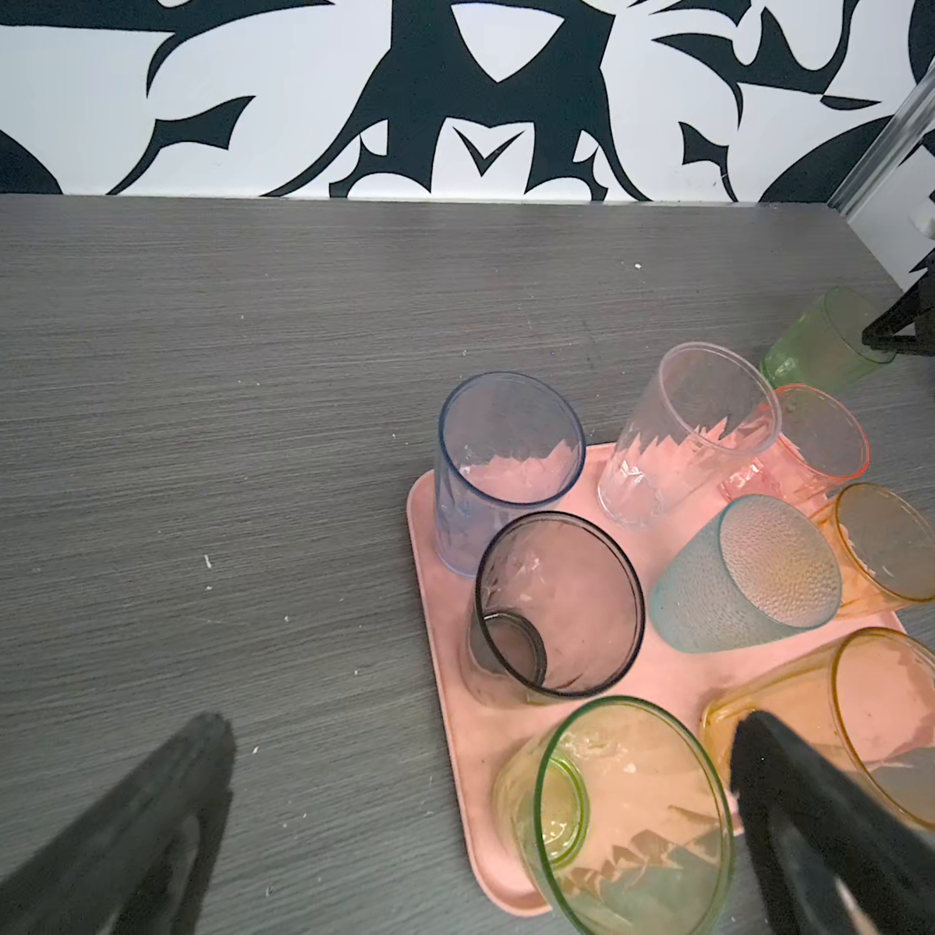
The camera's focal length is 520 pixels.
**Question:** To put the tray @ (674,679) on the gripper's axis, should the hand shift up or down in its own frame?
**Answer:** down

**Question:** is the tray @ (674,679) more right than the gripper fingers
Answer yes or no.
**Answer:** yes

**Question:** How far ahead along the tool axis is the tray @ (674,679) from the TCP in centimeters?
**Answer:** 21

